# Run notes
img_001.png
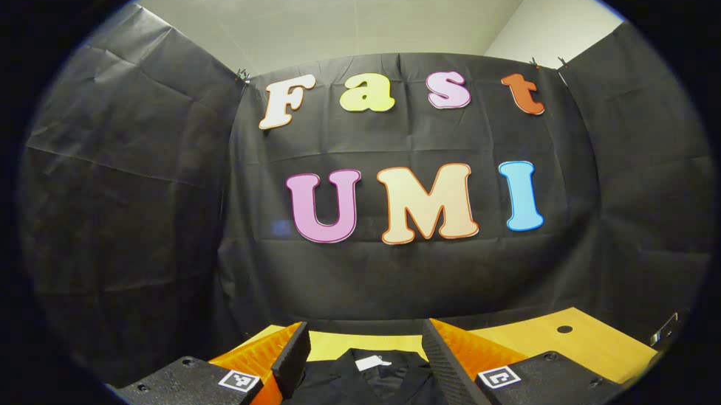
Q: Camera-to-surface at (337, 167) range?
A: 34.2 inches.
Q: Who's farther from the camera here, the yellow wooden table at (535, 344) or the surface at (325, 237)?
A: The surface at (325, 237).
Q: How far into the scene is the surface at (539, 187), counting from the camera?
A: 26.4 inches.
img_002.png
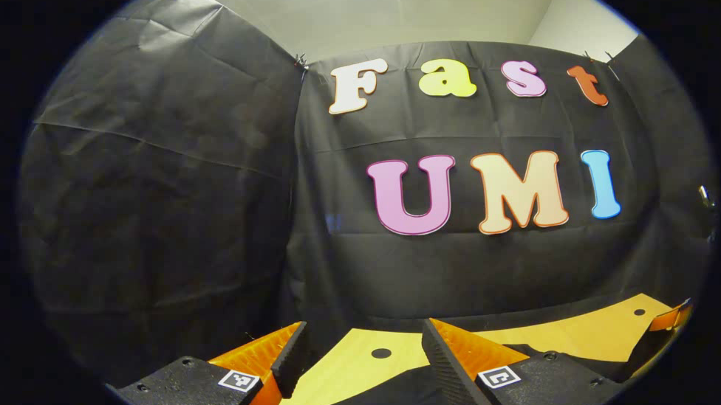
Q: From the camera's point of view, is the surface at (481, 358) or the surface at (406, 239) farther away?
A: The surface at (406, 239).
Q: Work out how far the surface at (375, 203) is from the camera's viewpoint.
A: 33.4 inches.
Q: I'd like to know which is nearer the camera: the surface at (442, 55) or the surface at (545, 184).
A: The surface at (545, 184).
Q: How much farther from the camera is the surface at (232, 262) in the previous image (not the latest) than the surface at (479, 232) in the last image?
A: 7.5 inches.
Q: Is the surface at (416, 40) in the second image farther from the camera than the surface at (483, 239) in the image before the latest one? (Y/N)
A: Y.
